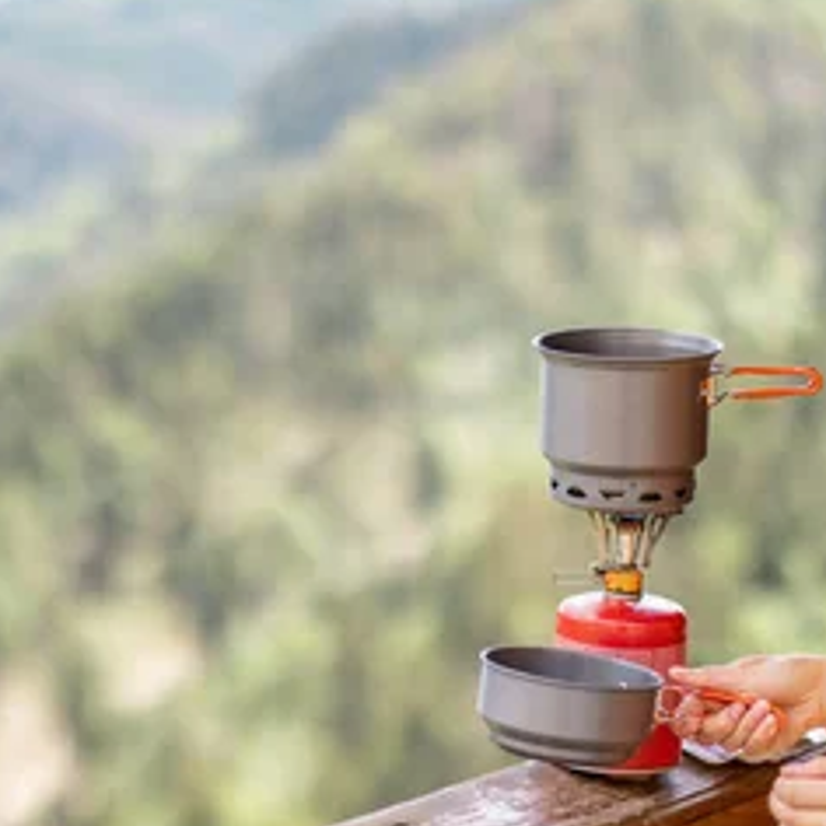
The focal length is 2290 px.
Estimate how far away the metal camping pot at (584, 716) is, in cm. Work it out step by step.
Edges: (477, 705), (664, 726)
Physical span: about 10.6 cm
Span in the image = sqrt((664 - 477)^2 + (726 - 705)^2) = 188 px
Distance = focal length * physical span / span in the image = 2290 * 10.6 / 188 = 129.1 cm
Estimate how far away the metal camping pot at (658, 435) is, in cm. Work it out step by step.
Edges: (540, 383), (823, 383)
Physical span: about 16.1 cm
Span in the image = 823 - 540 = 283 px
Distance = focal length * physical span / span in the image = 2290 * 16.1 / 283 = 130.3 cm
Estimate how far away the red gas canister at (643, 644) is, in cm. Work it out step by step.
Edges: (613, 592), (613, 776)
Physical span: about 10.8 cm
Span in the image = 776 - 592 = 184 px
Distance = focal length * physical span / span in the image = 2290 * 10.8 / 184 = 134.4 cm
